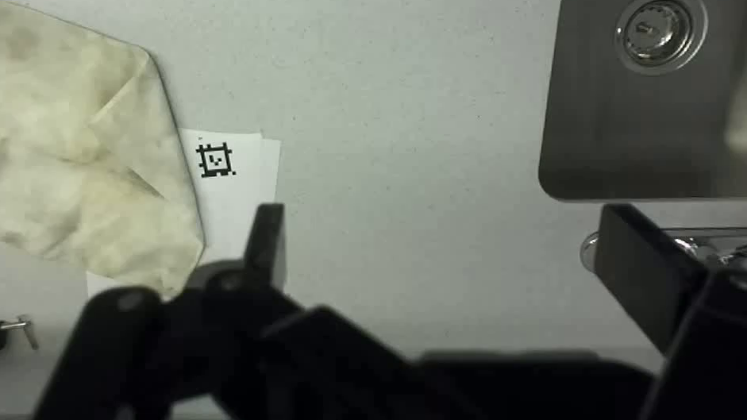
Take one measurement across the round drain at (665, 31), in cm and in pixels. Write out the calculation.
Real span ≈ 11.8 cm
Edges: (616, 31), (705, 31)
Span in pixels = 705 − 616 = 89 px
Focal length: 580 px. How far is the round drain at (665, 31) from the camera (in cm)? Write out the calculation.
Distance from the camera = focal length × real span ÷ span in pixels = 580 × 11.8 ÷ 89 = 76.9 cm
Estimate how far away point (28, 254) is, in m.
0.714
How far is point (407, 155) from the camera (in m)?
0.652
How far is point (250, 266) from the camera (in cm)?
12.5
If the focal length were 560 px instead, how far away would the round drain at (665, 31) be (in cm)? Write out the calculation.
Distance from the camera = focal length × real span ÷ span in pixels = 560 × 11.8 ÷ 89 = 74.2 cm
